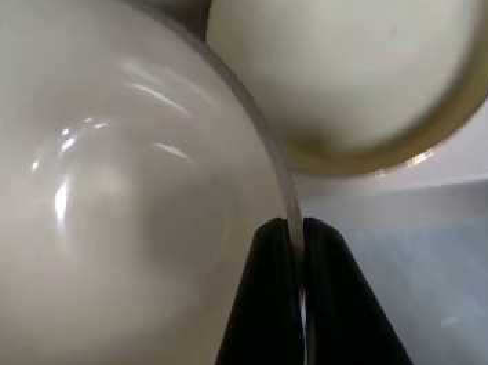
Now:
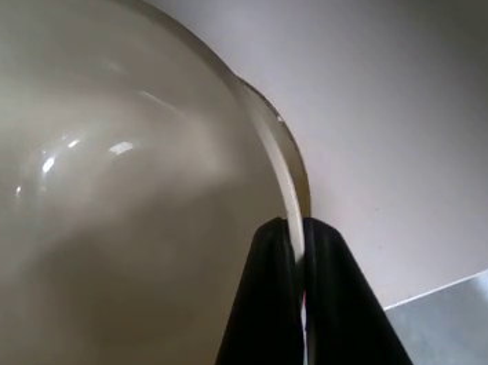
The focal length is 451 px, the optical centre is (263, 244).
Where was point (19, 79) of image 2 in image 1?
out of view
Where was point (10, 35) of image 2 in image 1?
out of view
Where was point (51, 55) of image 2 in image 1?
out of view
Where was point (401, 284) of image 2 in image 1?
out of view
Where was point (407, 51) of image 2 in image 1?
out of view
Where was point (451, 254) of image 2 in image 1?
out of view
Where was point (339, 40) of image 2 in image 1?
out of view
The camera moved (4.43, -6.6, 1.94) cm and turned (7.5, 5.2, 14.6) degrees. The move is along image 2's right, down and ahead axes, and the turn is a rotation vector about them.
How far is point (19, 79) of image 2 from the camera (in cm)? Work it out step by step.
In image 1: out of view, so can't triangulate
Estimated depth ≈ 15.4 cm
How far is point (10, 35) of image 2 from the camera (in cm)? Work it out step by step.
In image 1: out of view, so can't triangulate
Estimated depth ≈ 13.8 cm
